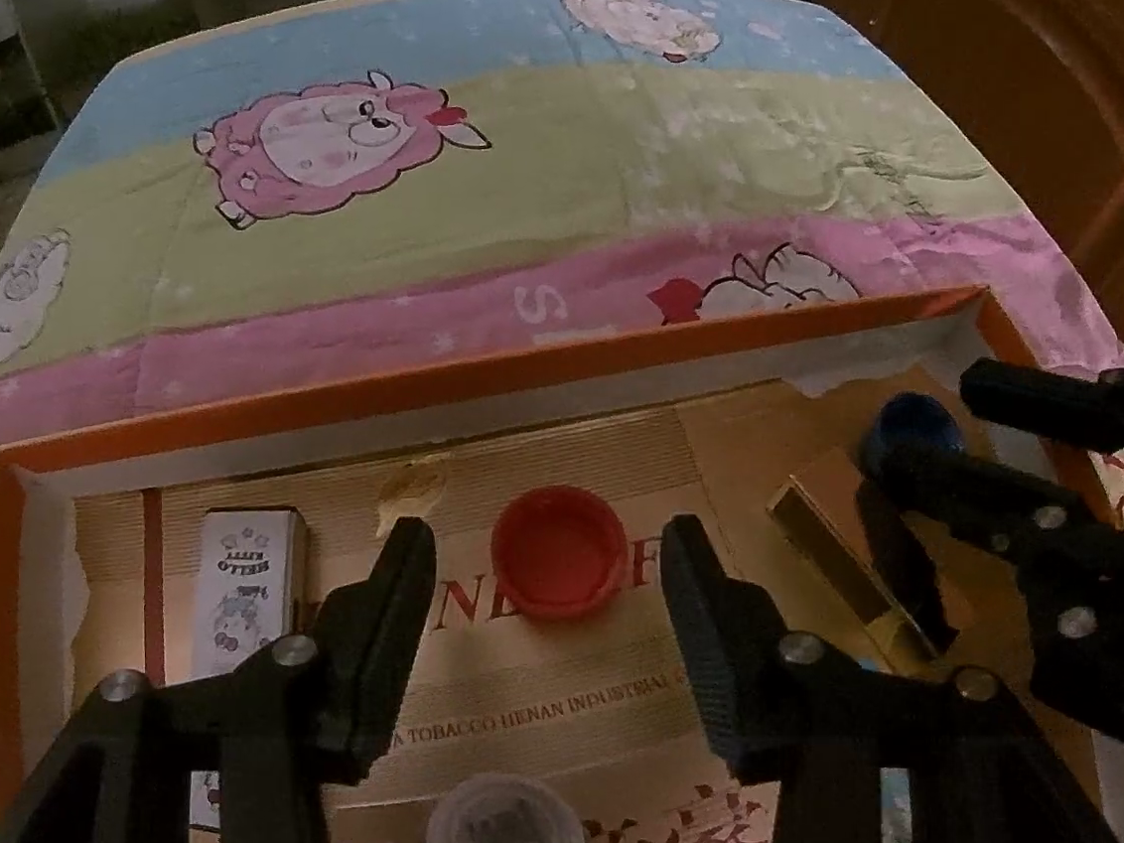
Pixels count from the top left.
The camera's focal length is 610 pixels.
Should the camera pan right to bring the gold carton at (848, 555) to the centre of the shot?

Yes

Suppose the planner mirrors the frame horizontally. Which side, left or right, holds the small white carton at (249, 590)?

Right

